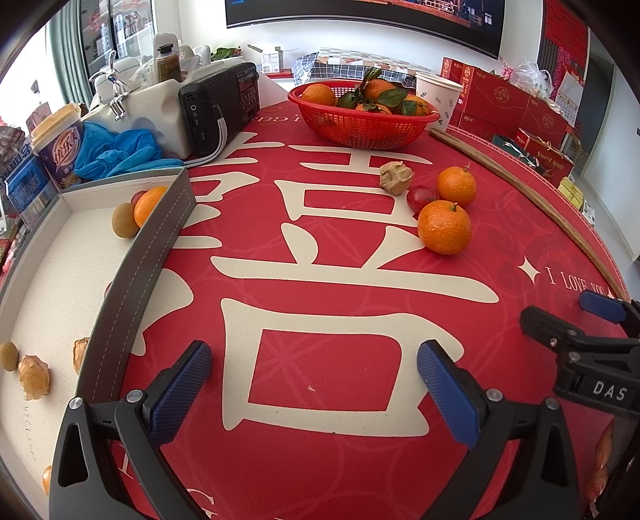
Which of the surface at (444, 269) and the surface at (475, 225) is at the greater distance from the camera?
the surface at (475, 225)
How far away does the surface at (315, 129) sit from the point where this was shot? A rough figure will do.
9 inches
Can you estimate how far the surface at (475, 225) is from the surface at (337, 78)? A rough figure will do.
56 inches
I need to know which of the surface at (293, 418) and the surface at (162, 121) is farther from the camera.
the surface at (162, 121)
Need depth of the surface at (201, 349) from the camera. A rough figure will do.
4 inches
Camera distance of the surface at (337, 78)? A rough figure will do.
43 inches
